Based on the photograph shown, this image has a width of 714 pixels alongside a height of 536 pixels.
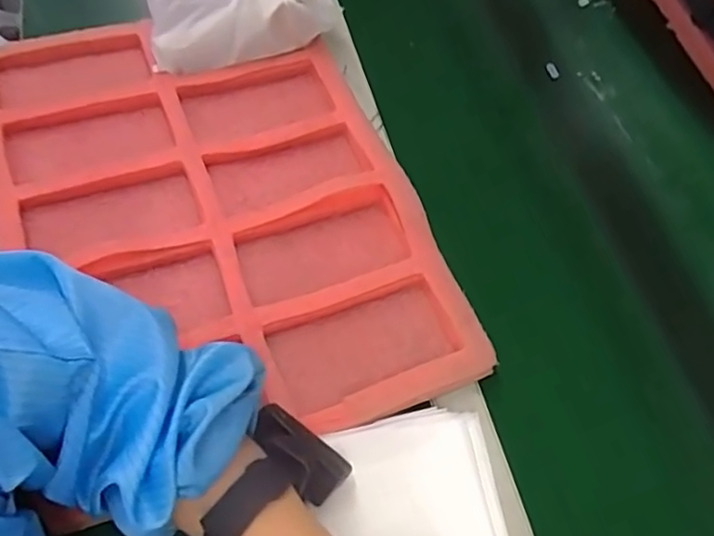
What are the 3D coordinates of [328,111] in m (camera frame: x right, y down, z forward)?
(-0.027, -0.150, 0.612)

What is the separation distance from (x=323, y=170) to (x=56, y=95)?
10.33 inches

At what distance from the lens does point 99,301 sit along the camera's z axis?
369 mm

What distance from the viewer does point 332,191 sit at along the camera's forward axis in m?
0.546

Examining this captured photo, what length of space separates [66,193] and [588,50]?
590 mm

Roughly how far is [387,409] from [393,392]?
0.013 m

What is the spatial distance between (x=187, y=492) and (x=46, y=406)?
3.50 inches

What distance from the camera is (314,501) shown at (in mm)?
403

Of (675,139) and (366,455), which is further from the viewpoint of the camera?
(675,139)

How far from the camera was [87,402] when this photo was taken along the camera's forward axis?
1.117ft

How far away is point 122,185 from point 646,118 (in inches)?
22.08

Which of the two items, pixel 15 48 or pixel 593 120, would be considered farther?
pixel 593 120

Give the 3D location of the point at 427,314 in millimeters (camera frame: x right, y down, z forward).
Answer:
(57, 39, 503)

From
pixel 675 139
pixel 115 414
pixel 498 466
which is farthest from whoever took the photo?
pixel 675 139

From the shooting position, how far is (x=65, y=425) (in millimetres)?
337

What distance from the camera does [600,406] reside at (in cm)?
50.6

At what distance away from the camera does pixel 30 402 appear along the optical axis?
0.302 meters

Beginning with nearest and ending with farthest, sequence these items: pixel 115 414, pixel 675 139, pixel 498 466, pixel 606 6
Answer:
1. pixel 115 414
2. pixel 498 466
3. pixel 675 139
4. pixel 606 6

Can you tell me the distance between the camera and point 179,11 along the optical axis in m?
0.610

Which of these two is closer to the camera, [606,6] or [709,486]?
[709,486]

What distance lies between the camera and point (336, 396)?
0.459 meters

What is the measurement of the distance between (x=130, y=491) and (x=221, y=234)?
0.245 meters

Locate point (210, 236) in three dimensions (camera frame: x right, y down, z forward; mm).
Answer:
(-122, -26, 525)
